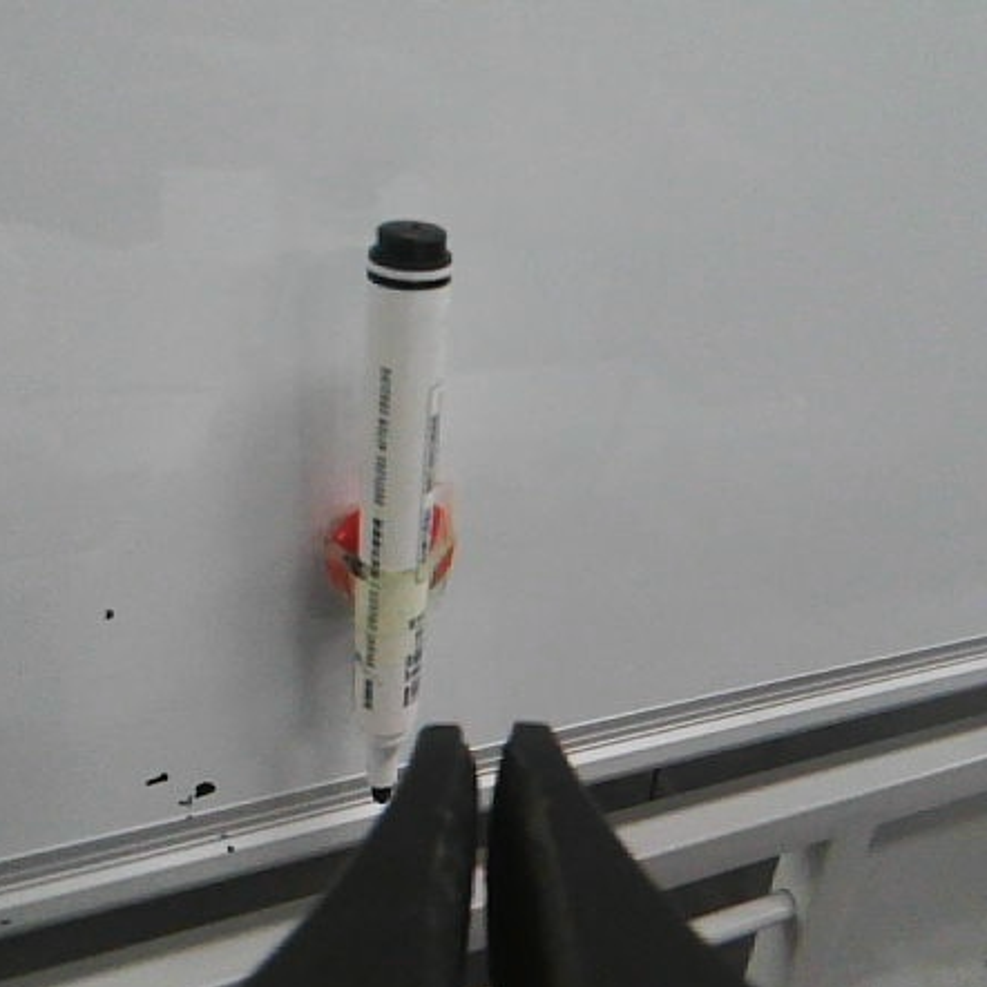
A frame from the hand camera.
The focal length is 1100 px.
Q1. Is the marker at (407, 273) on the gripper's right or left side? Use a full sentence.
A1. To center on the marker at (407, 273), the arm must translate left.

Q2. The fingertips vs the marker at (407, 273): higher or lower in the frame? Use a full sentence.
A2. The fingertips are lower in the frame.

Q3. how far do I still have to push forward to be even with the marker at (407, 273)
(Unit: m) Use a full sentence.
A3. Ignoring sideways offset, the marker at (407, 273) is ahead of the fingertips along the gripper's pointing direction by 0.098 m.

